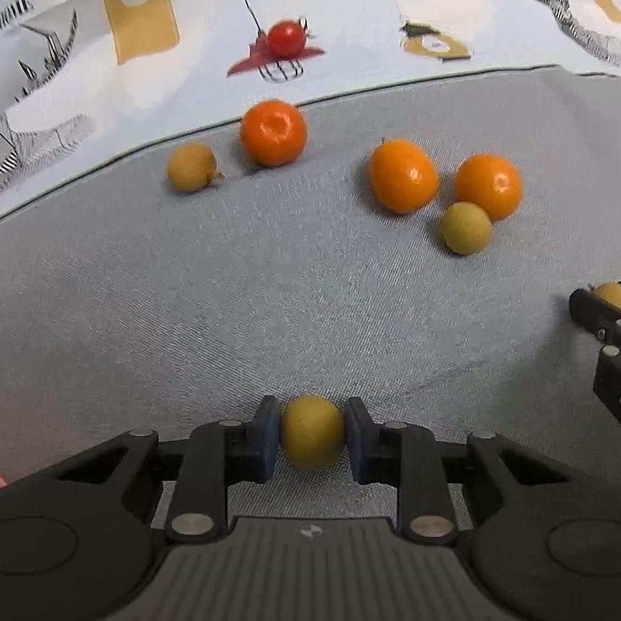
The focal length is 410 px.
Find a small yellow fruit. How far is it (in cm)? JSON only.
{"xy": [312, 433], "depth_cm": 13.0}
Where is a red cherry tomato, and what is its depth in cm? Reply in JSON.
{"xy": [287, 39], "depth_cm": 26.9}
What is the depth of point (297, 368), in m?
0.18
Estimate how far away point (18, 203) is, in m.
0.23
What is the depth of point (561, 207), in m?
0.22
